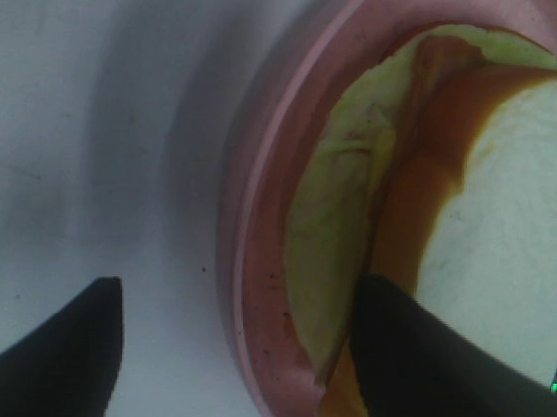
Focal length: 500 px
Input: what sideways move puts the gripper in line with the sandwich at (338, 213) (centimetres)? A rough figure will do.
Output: Right by 3 cm
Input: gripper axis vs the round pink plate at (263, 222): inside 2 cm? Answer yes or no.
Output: Yes
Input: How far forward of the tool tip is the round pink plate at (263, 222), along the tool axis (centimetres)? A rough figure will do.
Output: About 5 cm
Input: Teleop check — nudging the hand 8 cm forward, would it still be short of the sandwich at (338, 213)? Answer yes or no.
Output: No
